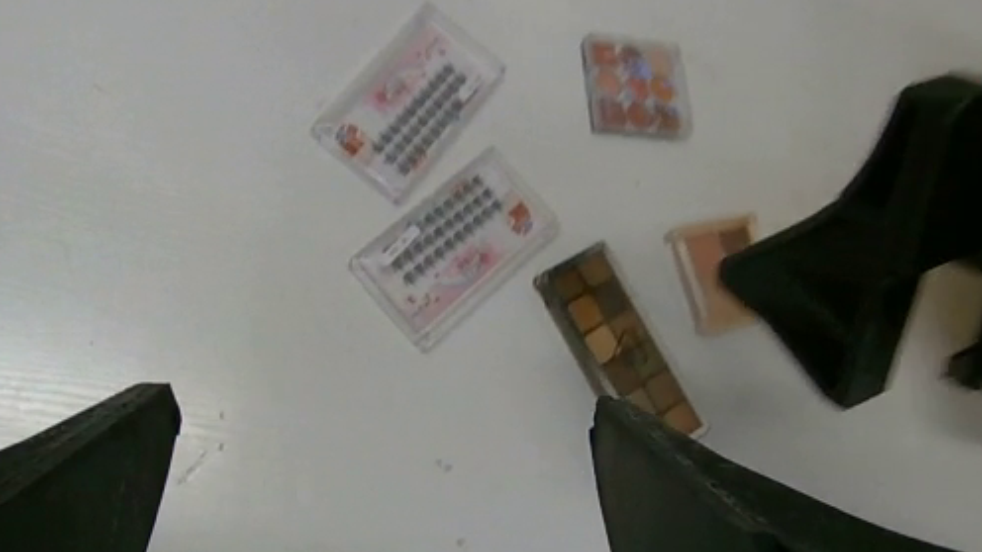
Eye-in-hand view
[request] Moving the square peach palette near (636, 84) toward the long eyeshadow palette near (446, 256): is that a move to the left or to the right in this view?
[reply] Left.
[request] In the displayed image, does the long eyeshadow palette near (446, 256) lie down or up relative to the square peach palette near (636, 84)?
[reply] Down.
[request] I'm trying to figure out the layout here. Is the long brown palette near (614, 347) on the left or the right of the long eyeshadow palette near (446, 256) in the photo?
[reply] Right.
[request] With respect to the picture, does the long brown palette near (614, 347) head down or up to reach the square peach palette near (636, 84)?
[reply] Up.
